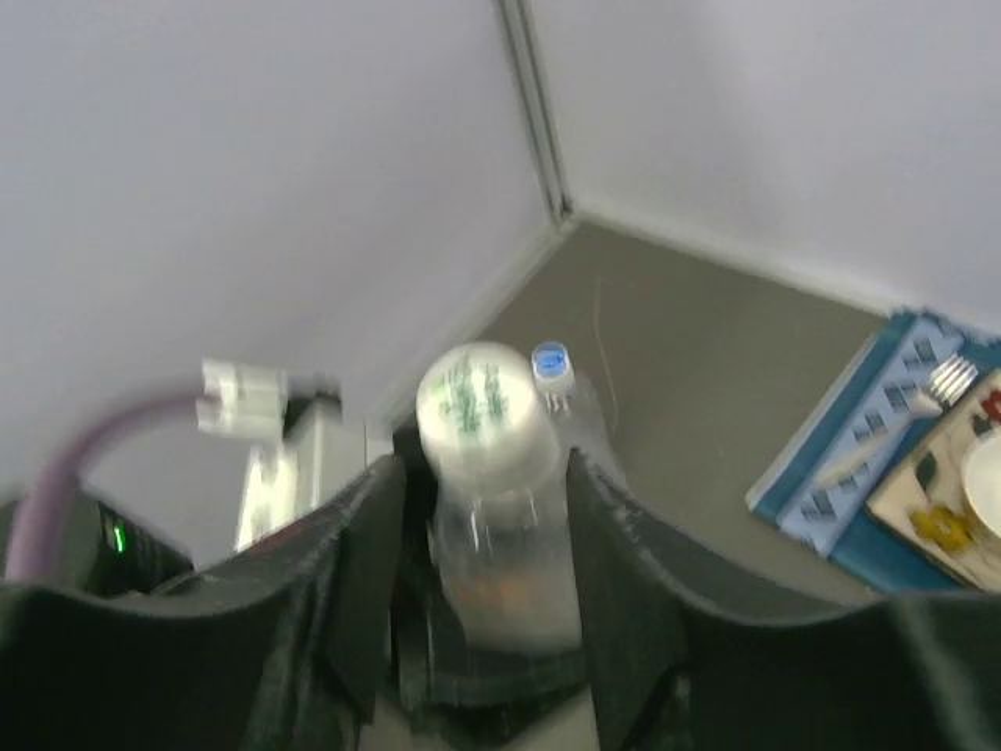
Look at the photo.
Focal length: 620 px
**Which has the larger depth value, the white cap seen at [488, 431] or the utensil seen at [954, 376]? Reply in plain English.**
Between the white cap seen at [488, 431] and the utensil seen at [954, 376], the object deeper in the scene is the utensil.

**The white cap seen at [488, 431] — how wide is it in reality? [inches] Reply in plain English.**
A gripper closing on the white cap seen at [488, 431] needs an opening of about 1 inch.

